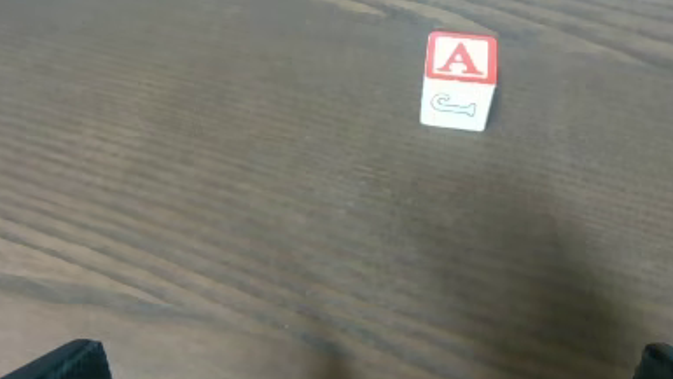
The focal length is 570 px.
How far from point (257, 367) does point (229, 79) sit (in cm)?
14.3

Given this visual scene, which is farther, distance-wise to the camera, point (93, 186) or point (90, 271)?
point (93, 186)

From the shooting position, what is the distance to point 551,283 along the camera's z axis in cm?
21.3

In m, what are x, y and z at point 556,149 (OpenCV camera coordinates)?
(0.099, -0.018, 0.248)

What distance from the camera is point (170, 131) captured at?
26.6cm

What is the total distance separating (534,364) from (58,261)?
0.186 m

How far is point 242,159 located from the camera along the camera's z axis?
0.254m

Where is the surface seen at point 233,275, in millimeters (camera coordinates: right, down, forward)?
(-40, 33, 224)

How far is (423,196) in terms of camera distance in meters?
0.239

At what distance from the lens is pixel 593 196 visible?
234mm

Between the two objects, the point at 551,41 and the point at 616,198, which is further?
the point at 551,41

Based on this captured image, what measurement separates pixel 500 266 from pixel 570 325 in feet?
0.108

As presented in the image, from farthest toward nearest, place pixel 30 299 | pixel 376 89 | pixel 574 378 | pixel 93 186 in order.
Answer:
1. pixel 376 89
2. pixel 93 186
3. pixel 30 299
4. pixel 574 378

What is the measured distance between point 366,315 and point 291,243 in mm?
42

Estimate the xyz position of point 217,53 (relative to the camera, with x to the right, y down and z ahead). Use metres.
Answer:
(-0.061, -0.070, 0.293)

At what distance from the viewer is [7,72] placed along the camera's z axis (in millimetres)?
293

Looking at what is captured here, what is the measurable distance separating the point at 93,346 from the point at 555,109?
22.8cm

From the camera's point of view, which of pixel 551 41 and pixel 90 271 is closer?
pixel 90 271

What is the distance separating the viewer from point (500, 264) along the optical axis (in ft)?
0.719

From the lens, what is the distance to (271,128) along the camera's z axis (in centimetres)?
26.3

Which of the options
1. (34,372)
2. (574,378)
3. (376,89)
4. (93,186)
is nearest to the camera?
(34,372)

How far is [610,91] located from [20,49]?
0.990 feet

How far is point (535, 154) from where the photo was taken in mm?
247
